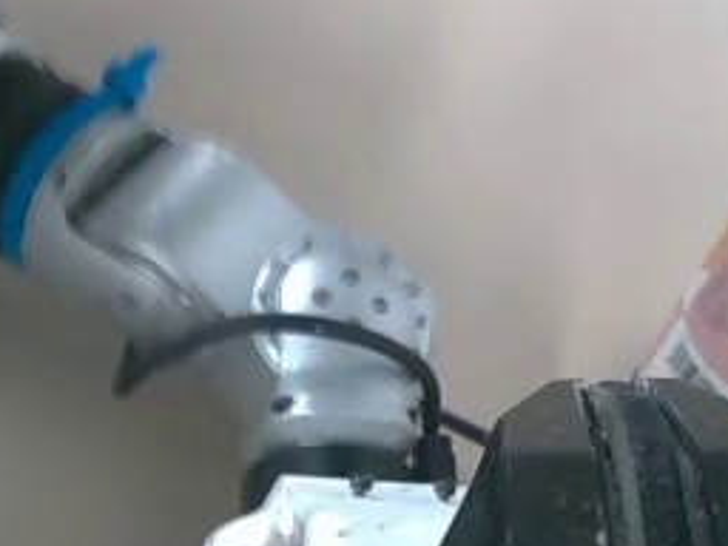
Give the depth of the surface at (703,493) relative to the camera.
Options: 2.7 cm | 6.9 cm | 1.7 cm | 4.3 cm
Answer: 6.9 cm
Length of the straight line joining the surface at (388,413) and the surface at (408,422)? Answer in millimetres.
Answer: 7 mm
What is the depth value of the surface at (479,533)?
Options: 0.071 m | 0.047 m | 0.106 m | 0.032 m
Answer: 0.071 m
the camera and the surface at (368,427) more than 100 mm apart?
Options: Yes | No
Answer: Yes
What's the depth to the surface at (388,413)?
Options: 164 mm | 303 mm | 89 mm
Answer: 303 mm
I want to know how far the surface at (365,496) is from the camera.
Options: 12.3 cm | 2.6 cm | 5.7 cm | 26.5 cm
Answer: 26.5 cm
